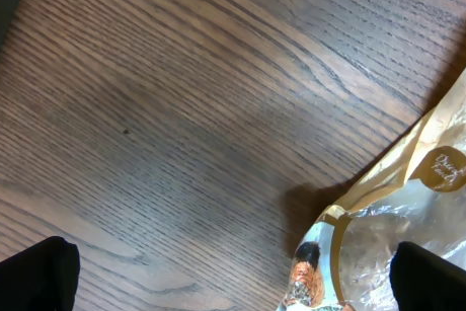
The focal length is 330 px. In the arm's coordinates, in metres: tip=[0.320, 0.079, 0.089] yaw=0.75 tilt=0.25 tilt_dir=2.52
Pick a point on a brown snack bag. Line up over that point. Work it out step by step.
Brown snack bag: pixel (451, 196)
Spot straight below the gripper: (238, 163)
Error right in the picture ~ 0.105 m
Error up in the picture ~ -0.006 m
Picture right, in the arm's axes = (cos(yaw), sin(yaw)) = (cos(0.75), sin(0.75)) = (0.732, 0.682)
Picture up, in the arm's axes = (-sin(yaw), cos(yaw)) = (-0.682, 0.732)
Move = error right * picture right + error up * picture up = 0.105 * (0.732, 0.682) + (-0.006) * (-0.682, 0.732) = (0.081, 0.067) m
New position = tip + move = (0.320, 0.079) + (0.081, 0.067) = (0.401, 0.146) m
Distance to move = sqrt(0.081**2 + 0.067**2) = 0.105 m
Lined up before the move (within 0.02 m)? 0.105 >= 0.02, so no
